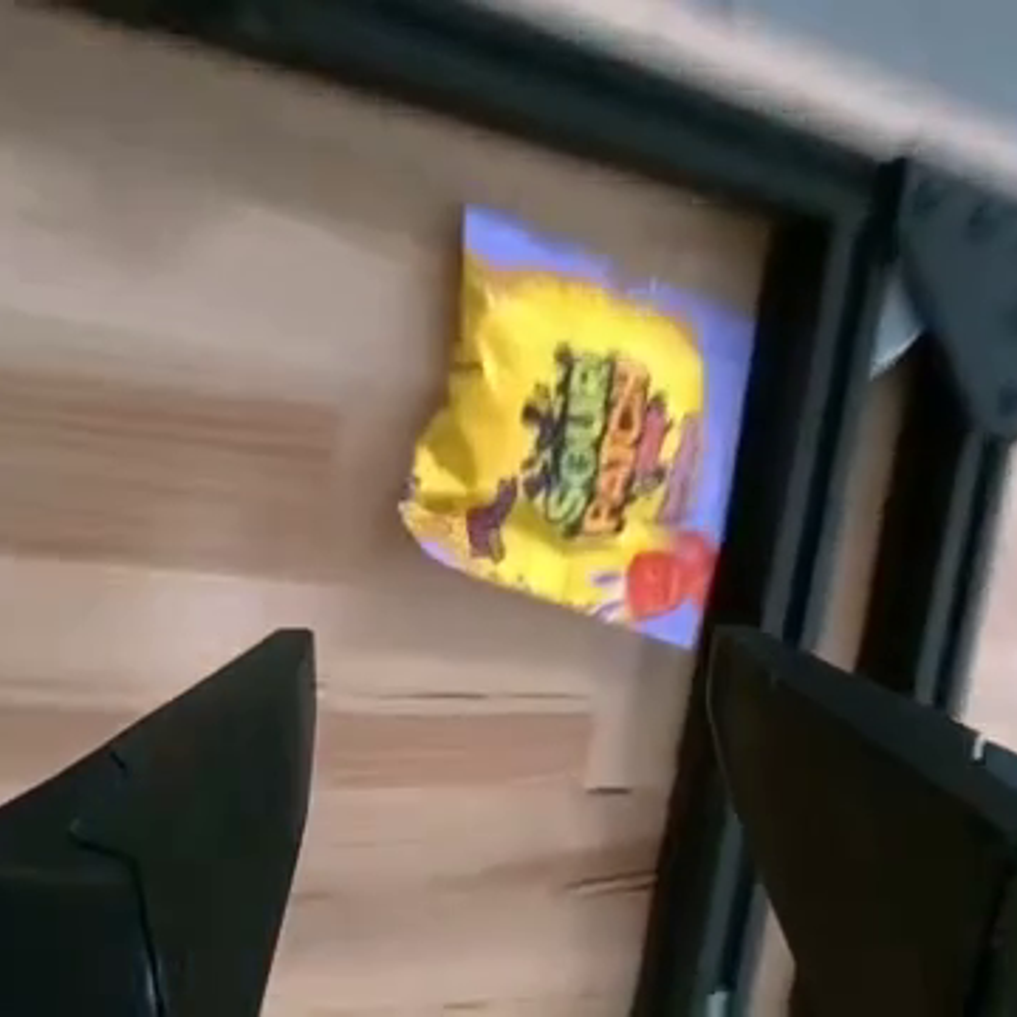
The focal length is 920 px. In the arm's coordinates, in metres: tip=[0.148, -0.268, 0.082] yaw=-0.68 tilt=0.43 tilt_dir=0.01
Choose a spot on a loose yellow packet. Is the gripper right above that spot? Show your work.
Loose yellow packet: pixel (577, 450)
Spot straight below the gripper: (341, 558)
Error right in the image ≈ 0.051 m
Error up in the image ≈ 0.023 m
Image right, in the arm's axes = (cos(yaw), sin(yaw)) = (cos(-0.68), sin(-0.68)) = (0.778, -0.629)
Image up, in the arm's axes = (-sin(yaw), cos(yaw)) = (0.629, 0.778)
Move = error right × image right + error up × image up = 0.051 × (0.778, -0.629) + 0.023 × (0.629, 0.778) = (0.054, -0.014) m
New position = tip + move = (0.148, -0.268) + (0.054, -0.014) = (0.202, -0.282) m
Length of the move = √(0.054² + (-0.014)²) = 0.056 m
Lined up (within 0.02 m)? 0.056 ≥ 0.02, so no
